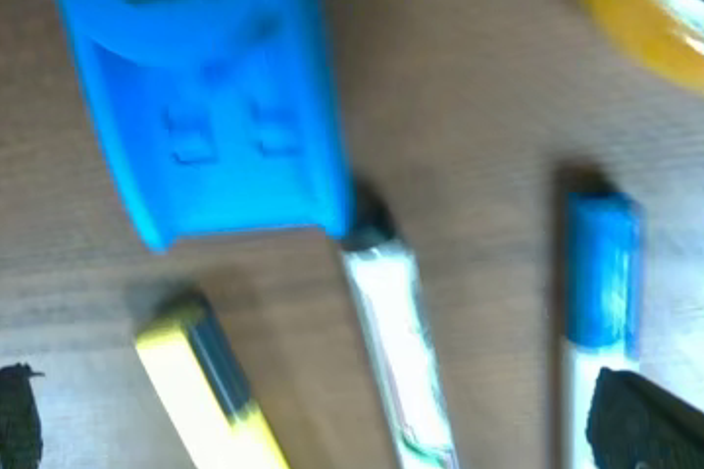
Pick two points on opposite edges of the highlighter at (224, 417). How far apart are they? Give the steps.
True size ≈ 2.2 cm
Edges: (183, 438), (255, 402)
Apparent size = √((255 − 183)² + (438 − 402)²) = 80 px
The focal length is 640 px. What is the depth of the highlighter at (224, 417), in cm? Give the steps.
Distance from the camera = focal length × true size / apparent size = 640 × 2.2 / 80 = 17.6 cm
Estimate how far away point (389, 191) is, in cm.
16.3
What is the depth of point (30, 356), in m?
0.202
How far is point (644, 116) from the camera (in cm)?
14.6
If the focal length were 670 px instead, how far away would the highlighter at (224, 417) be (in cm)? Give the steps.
Distance from the camera = focal length × true size / apparent size = 670 × 2.2 / 80 = 18.4 cm
